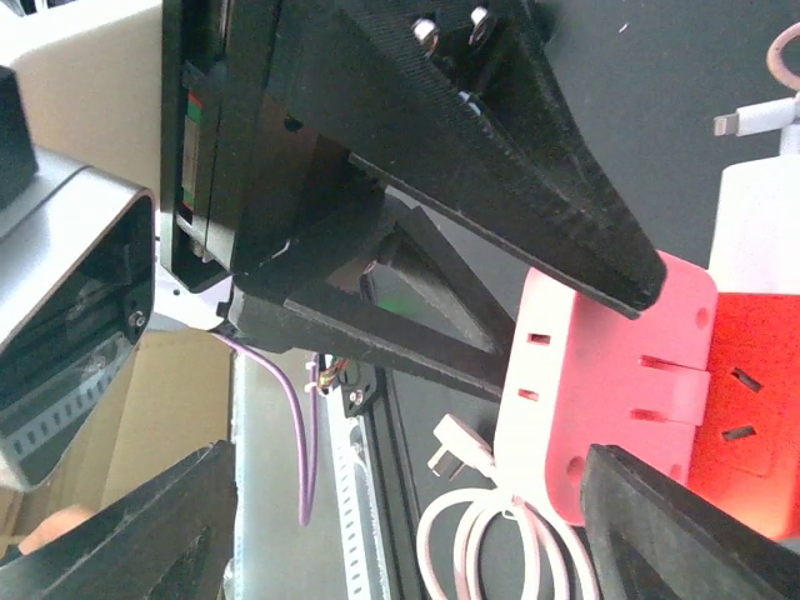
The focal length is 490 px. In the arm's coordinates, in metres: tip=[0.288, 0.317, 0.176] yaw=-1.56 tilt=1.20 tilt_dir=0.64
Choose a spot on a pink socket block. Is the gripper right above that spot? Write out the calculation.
Pink socket block: at (595, 375)
Where the gripper would land: (515, 476)
Error right in the image ≈ 0.019 m
Error up in the image ≈ 0.020 m
Image right, in the arm's axes = (cos(yaw), sin(yaw)) = (cos(-1.56), sin(-1.56)) = (0.011, -1.000)
Image up, in the arm's axes = (-sin(yaw), cos(yaw)) = (1.000, 0.011)
Move = error right × image right + error up × image up = 0.019 × (0.011, -1.000) + 0.020 × (1.000, 0.011) = (0.020, -0.019) m
New position = tip + move = (0.288, 0.317) + (0.020, -0.019) = (0.308, 0.298) m
Distance to move = √(0.020² + (-0.019)²) = 0.028 m
Lined up (within 0.02 m)? 0.028 ≥ 0.02, so no
